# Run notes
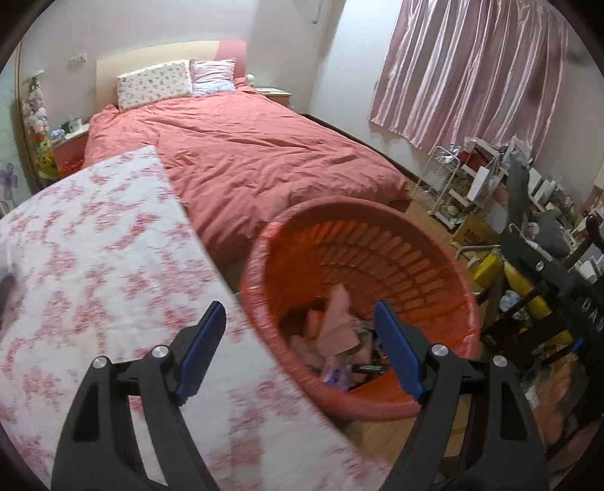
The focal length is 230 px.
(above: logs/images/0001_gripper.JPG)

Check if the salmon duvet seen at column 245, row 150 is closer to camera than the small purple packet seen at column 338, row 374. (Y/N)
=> N.
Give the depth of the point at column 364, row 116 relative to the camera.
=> About 226.3cm.
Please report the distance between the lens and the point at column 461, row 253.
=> About 146.0cm.
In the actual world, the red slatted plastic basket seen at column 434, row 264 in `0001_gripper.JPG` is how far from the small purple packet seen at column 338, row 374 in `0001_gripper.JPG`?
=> About 22.0cm.
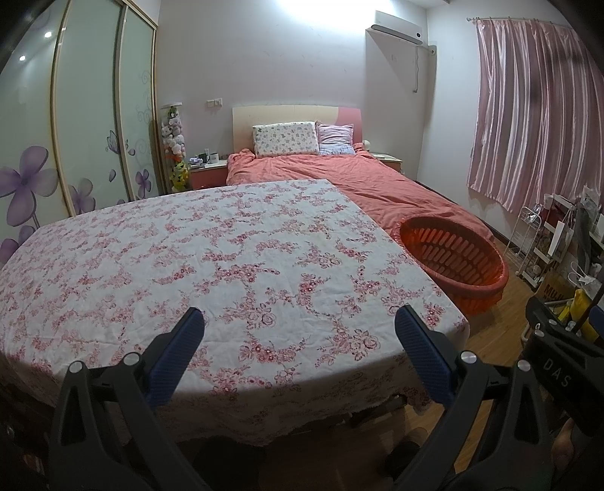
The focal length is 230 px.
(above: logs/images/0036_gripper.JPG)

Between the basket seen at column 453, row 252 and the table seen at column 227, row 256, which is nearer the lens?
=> The table.
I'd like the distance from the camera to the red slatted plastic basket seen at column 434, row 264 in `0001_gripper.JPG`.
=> About 28.8cm.
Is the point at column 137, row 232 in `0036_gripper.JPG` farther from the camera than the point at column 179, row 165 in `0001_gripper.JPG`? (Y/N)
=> N.
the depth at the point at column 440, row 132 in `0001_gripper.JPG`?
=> About 163.1cm.
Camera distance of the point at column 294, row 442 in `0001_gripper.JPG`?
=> About 10.7cm.
